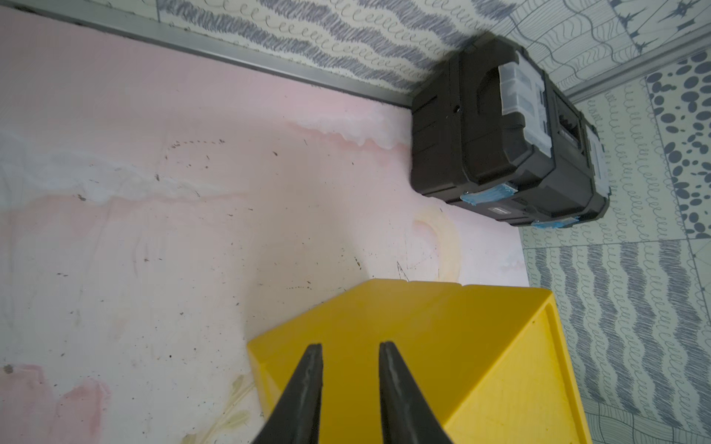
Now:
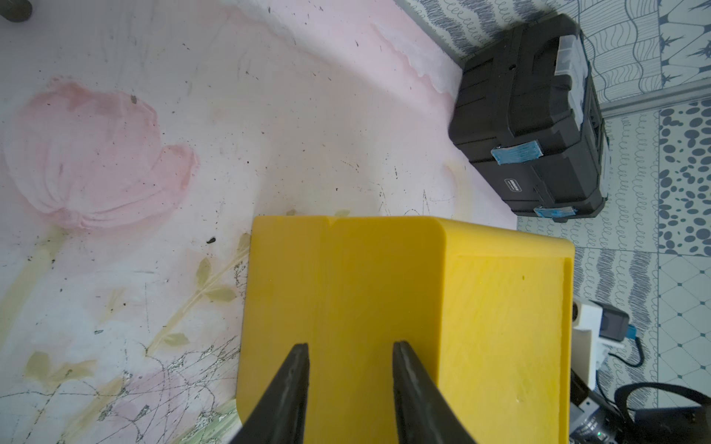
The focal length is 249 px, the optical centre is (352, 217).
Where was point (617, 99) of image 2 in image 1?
[593, 76]
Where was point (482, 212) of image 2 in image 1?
[473, 248]
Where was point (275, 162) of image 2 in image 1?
[204, 338]
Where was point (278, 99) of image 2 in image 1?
[192, 267]
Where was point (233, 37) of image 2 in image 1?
[119, 230]
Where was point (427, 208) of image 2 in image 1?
[406, 281]
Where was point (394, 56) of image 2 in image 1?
[324, 140]
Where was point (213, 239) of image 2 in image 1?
out of view
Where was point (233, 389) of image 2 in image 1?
out of view
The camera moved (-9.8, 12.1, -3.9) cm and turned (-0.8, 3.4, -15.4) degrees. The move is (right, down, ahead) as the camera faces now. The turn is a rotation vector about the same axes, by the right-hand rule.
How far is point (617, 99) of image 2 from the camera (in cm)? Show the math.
Match in image 1: (593, 76)
Lens distortion: small, but non-square pixels can throw off triangulation
Depth ~ 59.3 cm
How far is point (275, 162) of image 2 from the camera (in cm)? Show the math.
Match in image 1: (204, 338)
Lens distortion: small, but non-square pixels can throw off triangulation
Depth ~ 27.6 cm
